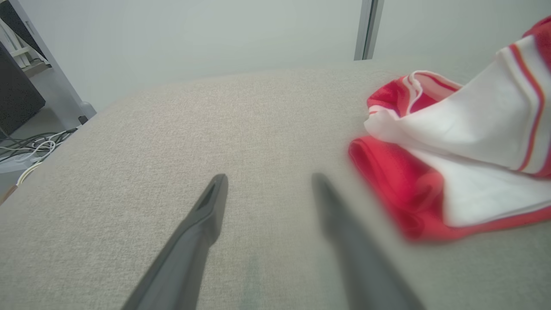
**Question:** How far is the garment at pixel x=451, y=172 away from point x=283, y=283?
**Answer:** About 5.3 in, straight-line.

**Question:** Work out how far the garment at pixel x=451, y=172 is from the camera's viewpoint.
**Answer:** Its depth is about 5.5 in.

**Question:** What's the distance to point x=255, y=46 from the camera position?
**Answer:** About 25.5 in from the camera.

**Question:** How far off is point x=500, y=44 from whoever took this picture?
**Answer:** Roughly 25.2 in.

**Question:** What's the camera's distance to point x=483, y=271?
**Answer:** Estimated at 5.1 in.

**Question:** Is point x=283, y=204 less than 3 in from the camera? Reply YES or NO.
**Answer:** NO

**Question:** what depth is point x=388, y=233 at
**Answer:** That's 5.9 in.

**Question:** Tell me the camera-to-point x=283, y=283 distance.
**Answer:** Looks like 5.3 in.

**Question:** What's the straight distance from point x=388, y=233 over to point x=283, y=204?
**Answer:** Straight line: 3.1 in.

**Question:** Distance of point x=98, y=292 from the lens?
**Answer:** Maybe 5.5 in.

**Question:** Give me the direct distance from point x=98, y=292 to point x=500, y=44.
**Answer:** I'd say 43.8 in.

